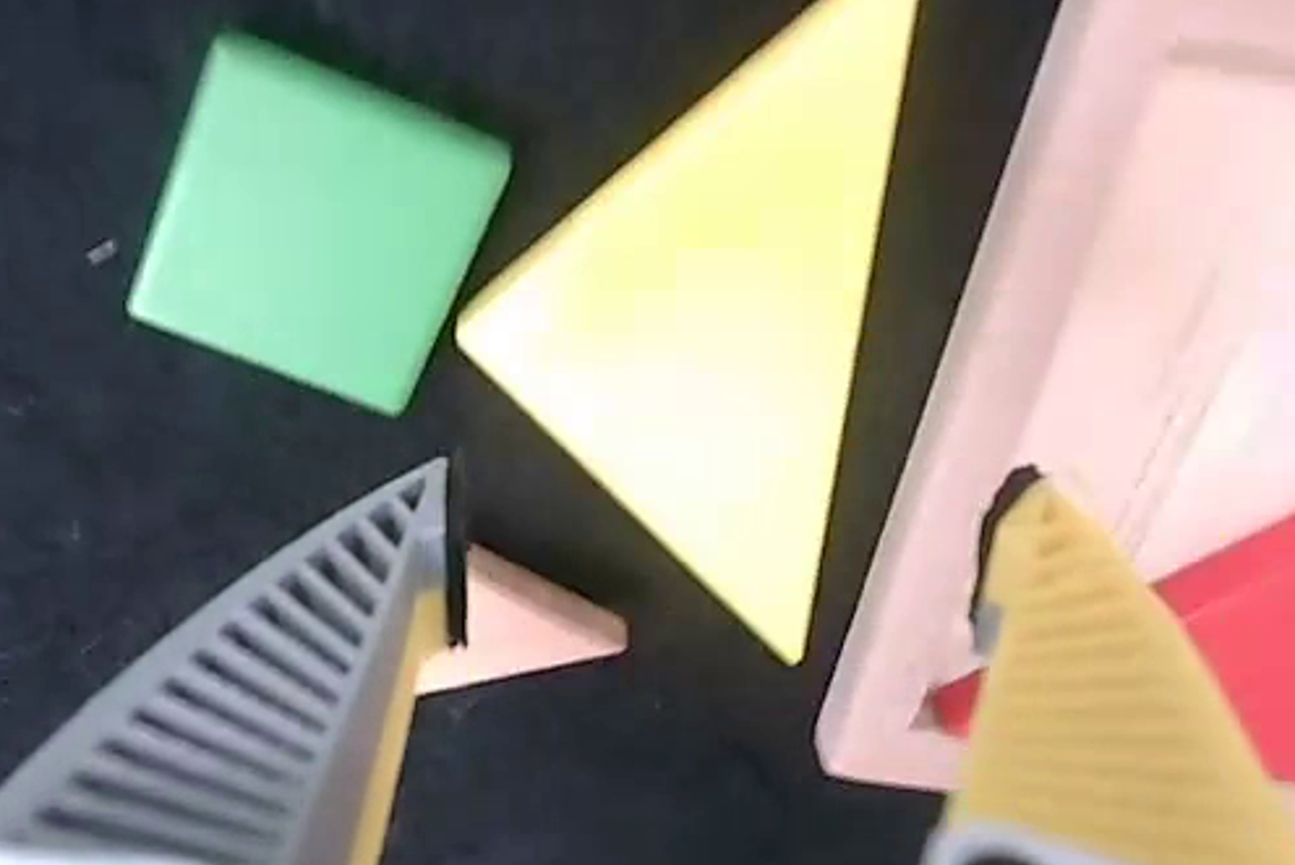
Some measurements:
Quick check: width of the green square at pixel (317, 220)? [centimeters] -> Just about 3.5 centimeters.
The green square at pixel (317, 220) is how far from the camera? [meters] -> Somewhere near 0.136 meters.
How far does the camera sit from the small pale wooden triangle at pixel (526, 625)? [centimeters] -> The camera is 16.3 centimeters from the small pale wooden triangle at pixel (526, 625).
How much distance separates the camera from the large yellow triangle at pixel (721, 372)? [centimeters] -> Its depth is about 14.9 centimeters.
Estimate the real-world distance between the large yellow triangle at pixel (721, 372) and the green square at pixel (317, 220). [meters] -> 0.053 meters
